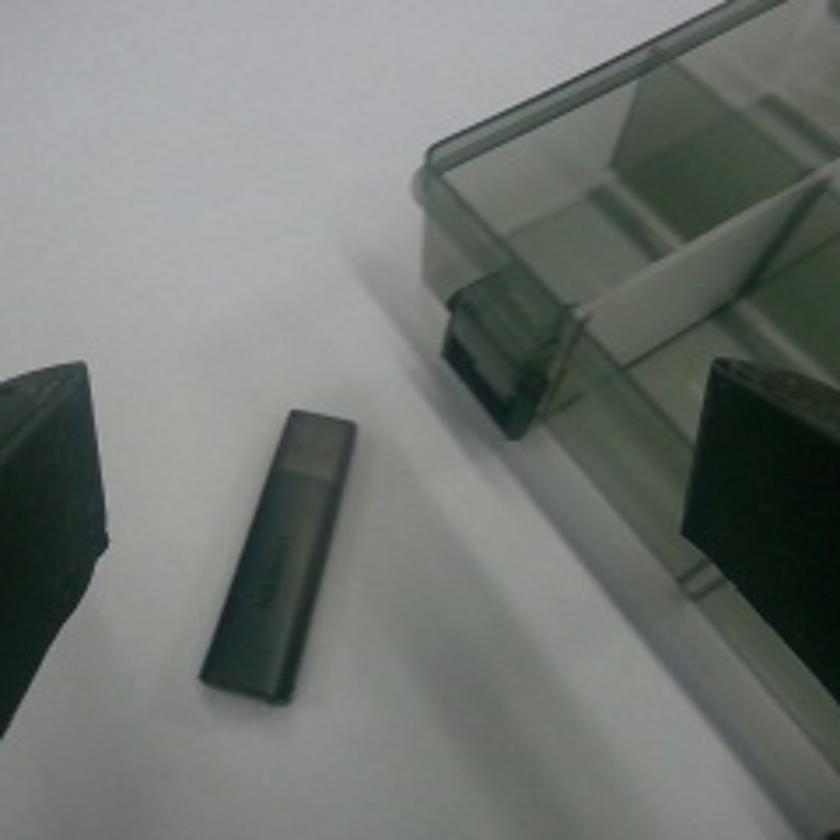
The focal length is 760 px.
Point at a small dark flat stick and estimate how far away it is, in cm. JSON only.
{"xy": [281, 554], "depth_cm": 15.4}
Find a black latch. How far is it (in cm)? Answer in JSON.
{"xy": [502, 344], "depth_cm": 15.1}
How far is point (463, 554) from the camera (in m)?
0.16
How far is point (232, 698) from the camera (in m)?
0.15
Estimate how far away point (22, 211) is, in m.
0.21
